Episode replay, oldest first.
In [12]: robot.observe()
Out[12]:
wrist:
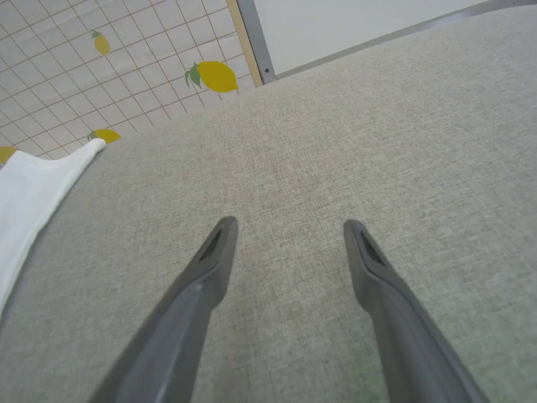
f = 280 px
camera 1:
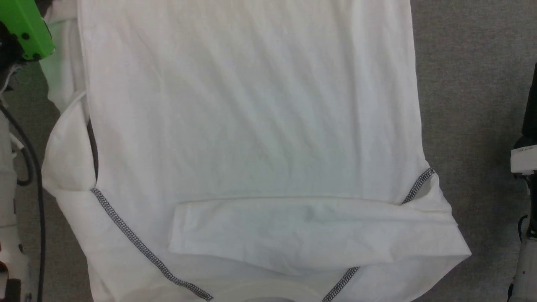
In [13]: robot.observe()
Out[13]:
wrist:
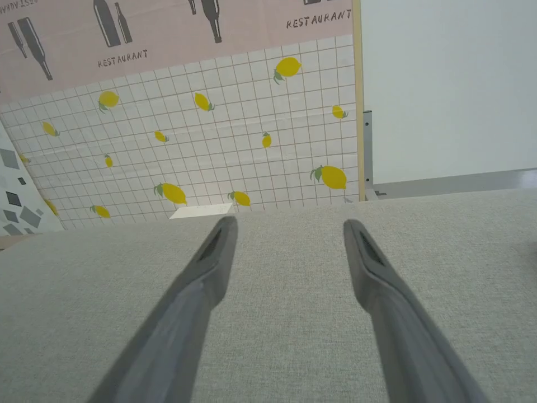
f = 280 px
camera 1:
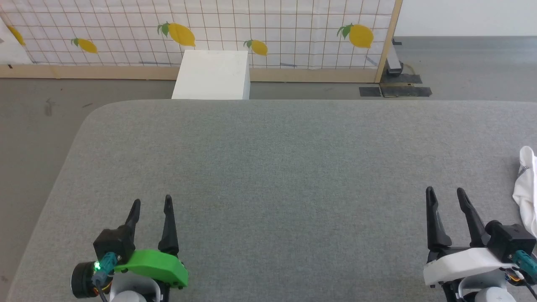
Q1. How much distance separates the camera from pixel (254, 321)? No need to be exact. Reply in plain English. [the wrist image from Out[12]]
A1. That's 97 mm.

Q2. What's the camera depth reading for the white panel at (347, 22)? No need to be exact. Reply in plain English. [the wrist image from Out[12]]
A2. Depth: 812 mm.

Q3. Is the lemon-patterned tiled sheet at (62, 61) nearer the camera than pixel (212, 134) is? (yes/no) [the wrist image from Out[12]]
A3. No

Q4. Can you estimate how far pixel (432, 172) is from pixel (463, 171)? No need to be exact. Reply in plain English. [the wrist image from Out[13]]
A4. I'd say 110 mm.

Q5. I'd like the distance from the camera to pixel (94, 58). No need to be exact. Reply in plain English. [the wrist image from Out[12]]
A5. I'd estimate 611 mm.

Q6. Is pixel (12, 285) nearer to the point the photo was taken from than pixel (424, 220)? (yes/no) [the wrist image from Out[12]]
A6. No

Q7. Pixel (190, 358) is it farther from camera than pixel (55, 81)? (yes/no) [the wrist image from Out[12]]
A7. No

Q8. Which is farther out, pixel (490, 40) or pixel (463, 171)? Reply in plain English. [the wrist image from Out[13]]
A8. Pixel (463, 171), I'd say.

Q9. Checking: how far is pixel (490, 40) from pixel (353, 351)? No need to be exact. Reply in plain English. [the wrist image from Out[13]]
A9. I'd say 1066 mm.

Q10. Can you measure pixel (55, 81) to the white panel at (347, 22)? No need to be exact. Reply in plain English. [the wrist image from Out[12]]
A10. It's about 798 mm.

